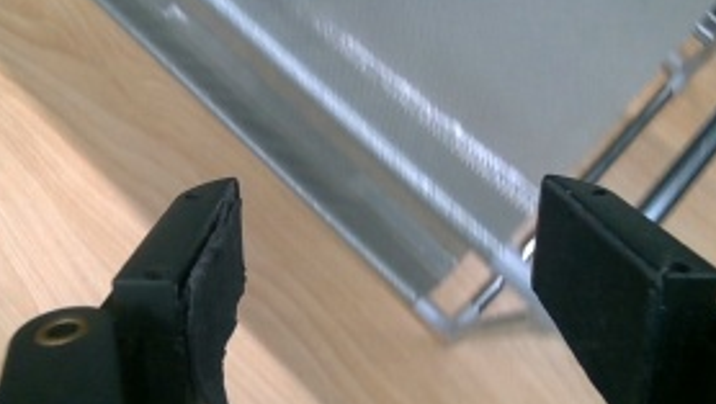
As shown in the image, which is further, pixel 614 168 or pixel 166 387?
pixel 614 168

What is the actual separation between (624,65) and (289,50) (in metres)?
0.122

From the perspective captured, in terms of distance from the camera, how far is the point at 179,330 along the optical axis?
2.76 inches

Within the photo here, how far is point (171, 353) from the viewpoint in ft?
0.232

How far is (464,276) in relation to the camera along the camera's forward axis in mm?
367

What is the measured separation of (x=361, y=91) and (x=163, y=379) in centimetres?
14.1

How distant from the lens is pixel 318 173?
1.253ft

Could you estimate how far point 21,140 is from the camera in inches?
15.04

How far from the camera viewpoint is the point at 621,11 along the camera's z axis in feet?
0.687

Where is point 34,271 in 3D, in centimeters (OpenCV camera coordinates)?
(-21.1, 4.5, 35.9)

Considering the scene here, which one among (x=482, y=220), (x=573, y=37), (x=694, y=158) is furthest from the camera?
(x=694, y=158)

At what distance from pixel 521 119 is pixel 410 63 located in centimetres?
4.4

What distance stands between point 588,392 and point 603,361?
1.000 feet

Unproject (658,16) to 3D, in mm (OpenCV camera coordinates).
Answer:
(112, -70, 209)

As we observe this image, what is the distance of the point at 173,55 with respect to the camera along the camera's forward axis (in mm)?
401

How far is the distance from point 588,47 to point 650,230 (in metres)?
0.146

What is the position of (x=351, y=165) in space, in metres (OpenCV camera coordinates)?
(-0.005, -0.025, 0.385)

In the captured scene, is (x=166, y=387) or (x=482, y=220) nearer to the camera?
(x=166, y=387)

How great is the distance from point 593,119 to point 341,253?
20.6 centimetres

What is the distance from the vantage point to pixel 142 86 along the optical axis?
1.297 ft

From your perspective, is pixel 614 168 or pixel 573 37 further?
pixel 614 168

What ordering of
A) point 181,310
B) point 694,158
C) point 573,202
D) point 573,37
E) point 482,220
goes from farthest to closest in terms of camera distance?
point 694,158 → point 573,37 → point 482,220 → point 573,202 → point 181,310

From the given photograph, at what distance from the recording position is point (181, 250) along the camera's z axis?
0.249 ft
